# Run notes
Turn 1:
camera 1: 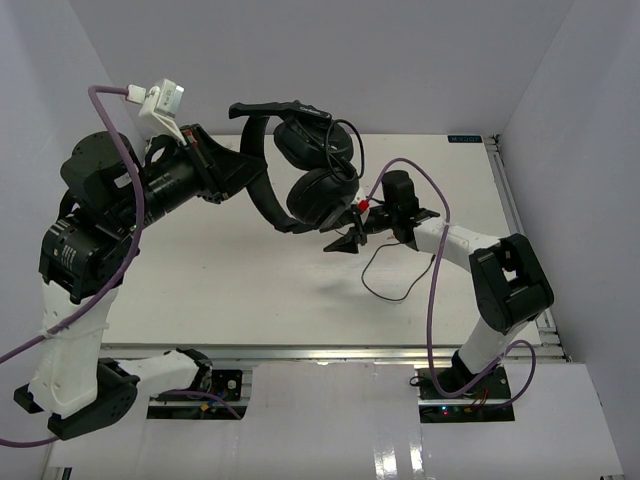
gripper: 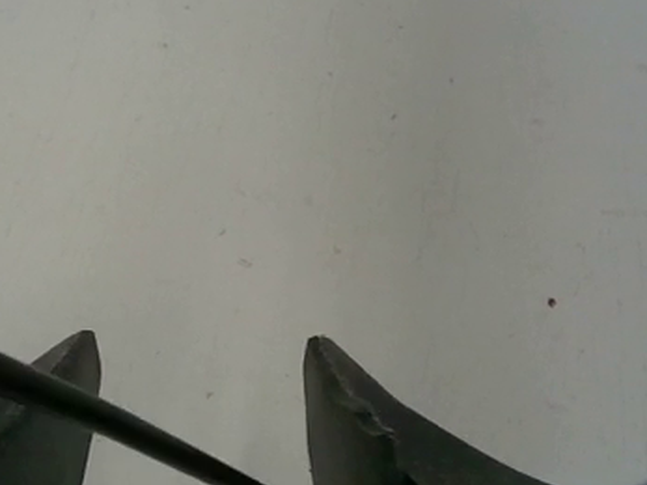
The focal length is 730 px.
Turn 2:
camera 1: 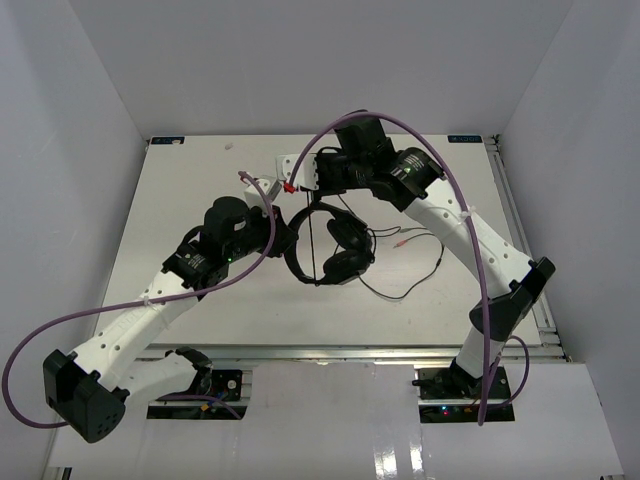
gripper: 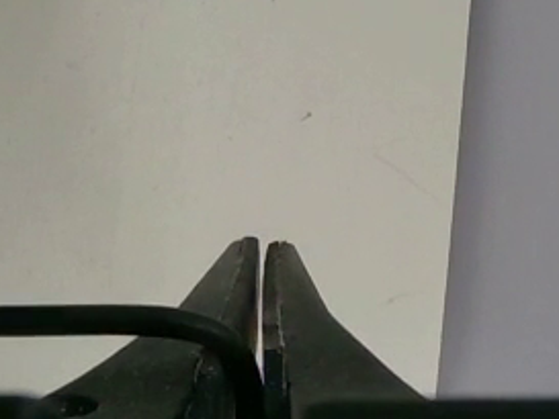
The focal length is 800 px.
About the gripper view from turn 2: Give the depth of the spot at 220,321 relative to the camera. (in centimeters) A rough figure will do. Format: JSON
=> {"value_cm": 10}
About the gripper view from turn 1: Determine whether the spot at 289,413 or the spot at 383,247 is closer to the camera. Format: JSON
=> {"value": "spot at 289,413"}
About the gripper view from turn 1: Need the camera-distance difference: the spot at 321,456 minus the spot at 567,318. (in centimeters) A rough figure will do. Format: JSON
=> {"value_cm": -24}
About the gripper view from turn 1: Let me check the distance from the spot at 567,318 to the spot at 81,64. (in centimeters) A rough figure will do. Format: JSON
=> {"value_cm": 28}
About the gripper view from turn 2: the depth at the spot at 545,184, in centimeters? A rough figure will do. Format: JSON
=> {"value_cm": 63}
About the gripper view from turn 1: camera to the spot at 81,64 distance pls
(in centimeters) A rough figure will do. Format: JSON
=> {"value_cm": 38}
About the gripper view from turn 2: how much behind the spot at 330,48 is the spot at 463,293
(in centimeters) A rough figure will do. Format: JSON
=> {"value_cm": 11}
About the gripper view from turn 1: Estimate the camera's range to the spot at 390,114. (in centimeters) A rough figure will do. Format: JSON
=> {"value_cm": 41}
